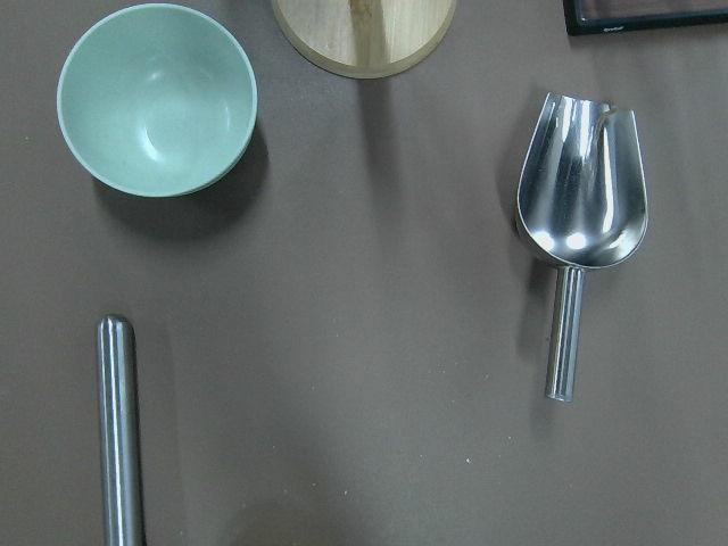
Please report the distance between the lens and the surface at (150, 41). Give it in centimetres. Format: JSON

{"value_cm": 38.2}

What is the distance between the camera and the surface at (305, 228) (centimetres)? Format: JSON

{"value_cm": 41.3}

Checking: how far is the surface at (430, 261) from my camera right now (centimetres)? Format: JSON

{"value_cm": 41.6}

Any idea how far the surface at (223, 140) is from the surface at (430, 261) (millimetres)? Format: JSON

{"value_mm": 185}

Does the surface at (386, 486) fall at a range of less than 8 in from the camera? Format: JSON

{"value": false}

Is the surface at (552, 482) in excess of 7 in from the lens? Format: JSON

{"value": true}

